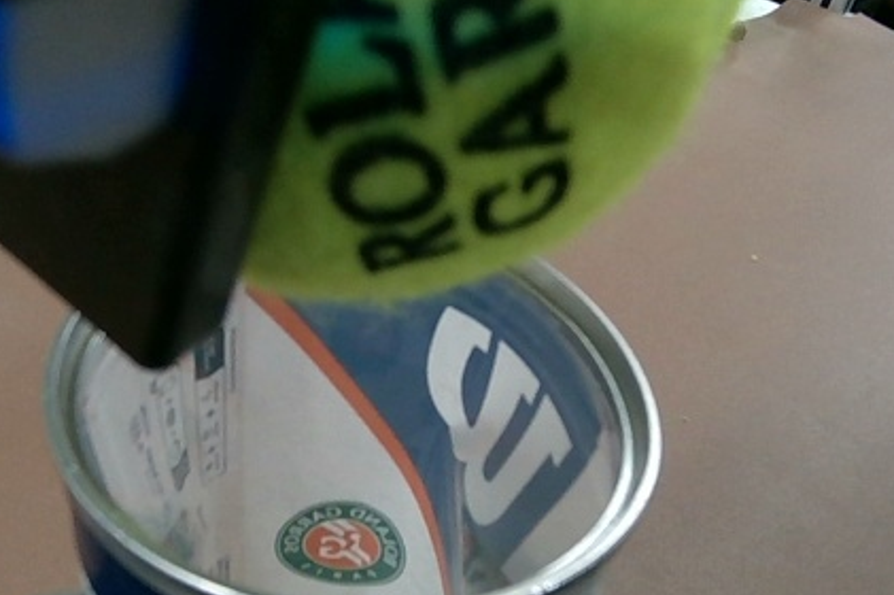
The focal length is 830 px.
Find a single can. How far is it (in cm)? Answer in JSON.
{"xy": [359, 551], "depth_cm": 15.1}
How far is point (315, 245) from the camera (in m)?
0.082
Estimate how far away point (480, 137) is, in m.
0.077
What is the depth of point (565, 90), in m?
0.077
